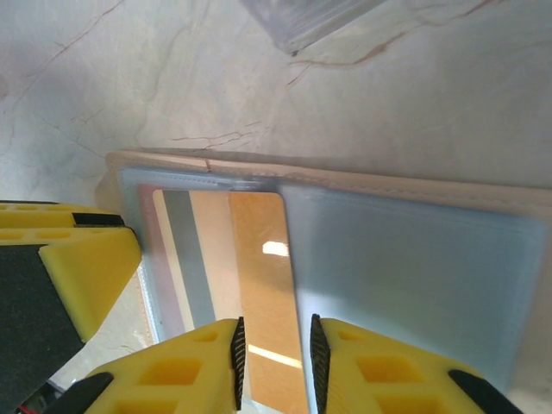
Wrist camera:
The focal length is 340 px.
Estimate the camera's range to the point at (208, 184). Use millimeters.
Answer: 119
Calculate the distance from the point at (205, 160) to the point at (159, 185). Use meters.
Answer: 0.028
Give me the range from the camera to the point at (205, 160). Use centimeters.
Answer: 11.7
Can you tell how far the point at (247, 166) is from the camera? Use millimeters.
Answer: 109
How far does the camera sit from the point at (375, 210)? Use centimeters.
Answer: 9.1
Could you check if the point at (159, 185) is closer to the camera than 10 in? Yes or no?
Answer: Yes
